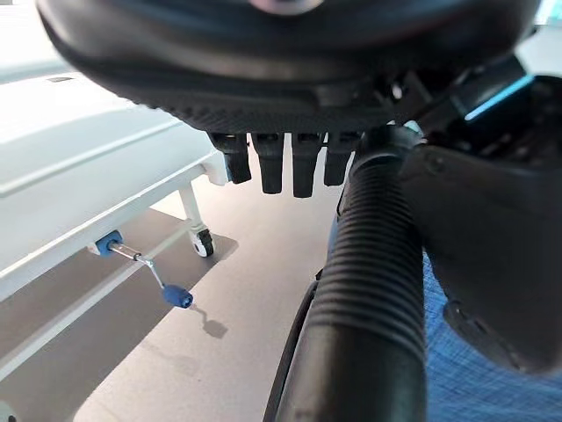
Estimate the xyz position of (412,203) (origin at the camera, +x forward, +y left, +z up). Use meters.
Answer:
(0.060, -0.027, 0.004)

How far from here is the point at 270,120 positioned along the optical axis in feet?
0.233

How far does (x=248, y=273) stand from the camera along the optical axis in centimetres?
76.4

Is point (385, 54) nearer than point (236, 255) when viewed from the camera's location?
Yes

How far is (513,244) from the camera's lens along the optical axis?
0.152 ft

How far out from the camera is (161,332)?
616 mm

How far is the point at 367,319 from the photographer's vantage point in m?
0.046

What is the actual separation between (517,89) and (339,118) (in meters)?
0.034

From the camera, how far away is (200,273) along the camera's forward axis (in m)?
0.758

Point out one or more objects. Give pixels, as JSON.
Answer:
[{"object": "blue-knobbed crank", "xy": [176, 295]}]

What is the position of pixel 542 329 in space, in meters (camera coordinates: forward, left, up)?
(0.052, -0.049, -0.021)

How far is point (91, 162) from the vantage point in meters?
0.338

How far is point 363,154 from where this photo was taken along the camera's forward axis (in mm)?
85

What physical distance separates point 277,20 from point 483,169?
42 mm

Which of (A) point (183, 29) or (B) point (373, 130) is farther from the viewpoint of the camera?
(B) point (373, 130)

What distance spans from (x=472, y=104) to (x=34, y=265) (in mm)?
432

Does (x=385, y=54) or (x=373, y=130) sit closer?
(x=385, y=54)
